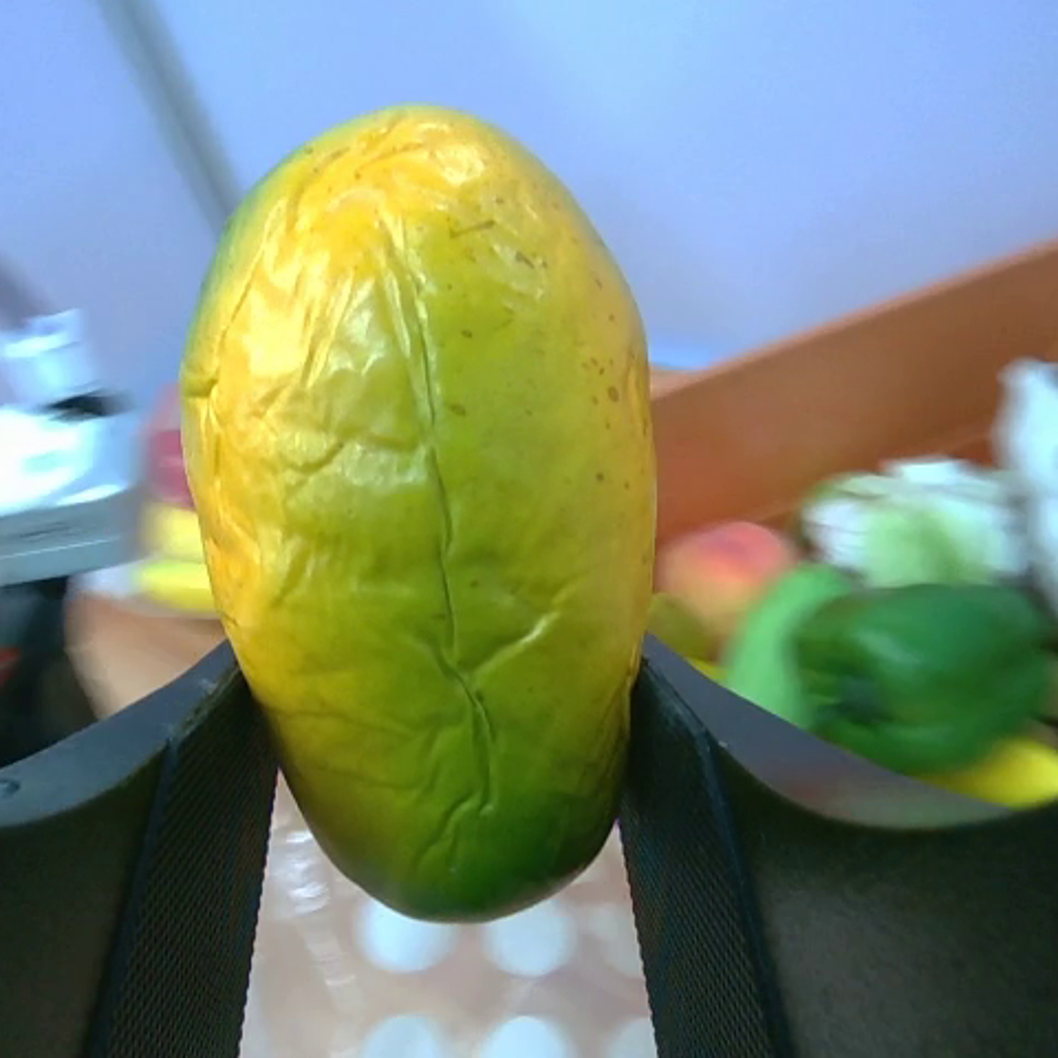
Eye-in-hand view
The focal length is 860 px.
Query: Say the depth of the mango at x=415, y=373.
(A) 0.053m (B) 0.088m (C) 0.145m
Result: (B) 0.088m
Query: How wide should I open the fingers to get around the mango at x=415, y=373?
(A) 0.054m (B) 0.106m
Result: (A) 0.054m
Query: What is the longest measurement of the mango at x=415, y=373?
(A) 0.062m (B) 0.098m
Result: (B) 0.098m
